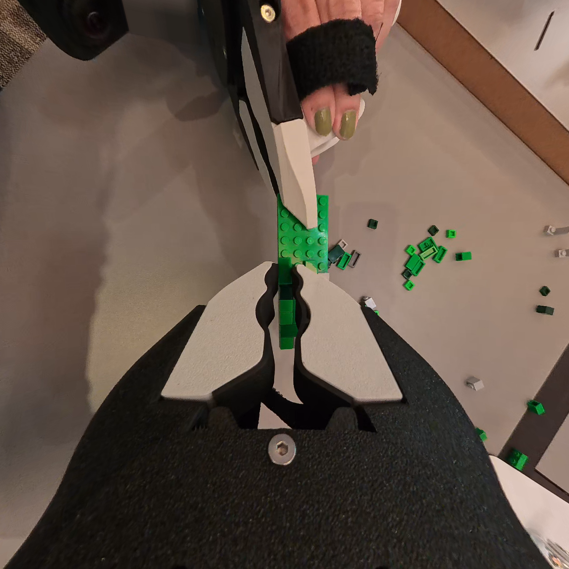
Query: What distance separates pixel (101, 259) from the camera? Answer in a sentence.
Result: Pixel (101, 259) lies at roughly 8.0 inches from the camera.
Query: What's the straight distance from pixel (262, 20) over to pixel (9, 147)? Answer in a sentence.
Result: The vector from pixel (262, 20) to pixel (9, 147) has a length of 9.3 inches.
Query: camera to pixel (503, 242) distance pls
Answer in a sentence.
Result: Pixel (503, 242) is at a depth of 9.9 inches.
